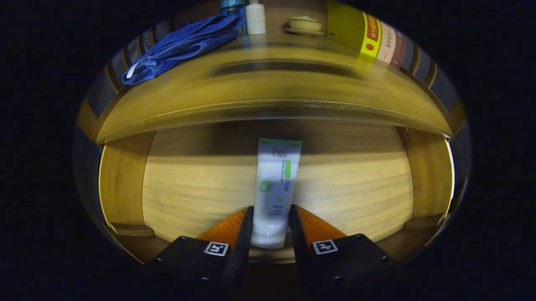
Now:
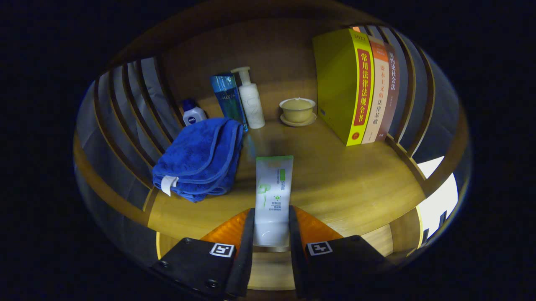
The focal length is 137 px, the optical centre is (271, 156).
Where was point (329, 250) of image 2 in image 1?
on the gripper
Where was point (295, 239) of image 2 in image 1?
on the gripper
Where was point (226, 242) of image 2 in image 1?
on the gripper
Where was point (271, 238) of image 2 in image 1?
moved
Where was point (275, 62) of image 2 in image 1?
out of view
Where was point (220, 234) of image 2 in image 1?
on the gripper
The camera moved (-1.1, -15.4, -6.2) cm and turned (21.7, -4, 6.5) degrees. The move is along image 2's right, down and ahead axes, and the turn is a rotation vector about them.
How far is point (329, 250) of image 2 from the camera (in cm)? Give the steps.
Same point in image 1: it moves with the camera, so can't triangulate
Estimated depth: about 5.4 cm
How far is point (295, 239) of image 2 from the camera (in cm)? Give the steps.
Same point in image 1: it moves with the camera, so can't triangulate
Estimated depth: about 7.7 cm
